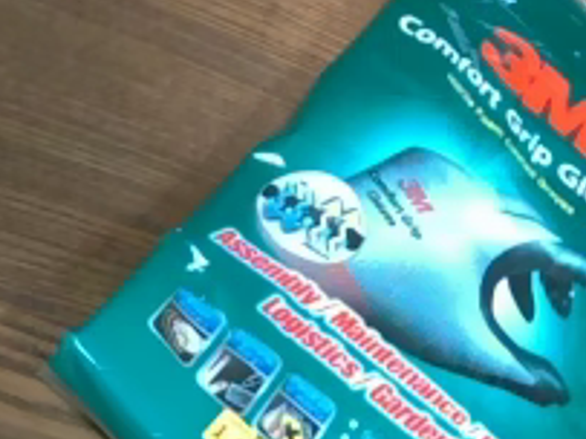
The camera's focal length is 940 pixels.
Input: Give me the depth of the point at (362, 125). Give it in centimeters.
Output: 29.3 centimeters
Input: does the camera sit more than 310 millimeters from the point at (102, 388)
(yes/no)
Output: No
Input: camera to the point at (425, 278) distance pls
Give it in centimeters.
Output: 26.9 centimeters
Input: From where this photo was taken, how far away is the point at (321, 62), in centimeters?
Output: 33.6 centimeters
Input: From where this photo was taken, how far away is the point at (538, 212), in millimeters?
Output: 322 millimeters
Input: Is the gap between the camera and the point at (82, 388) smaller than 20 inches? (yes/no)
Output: Yes
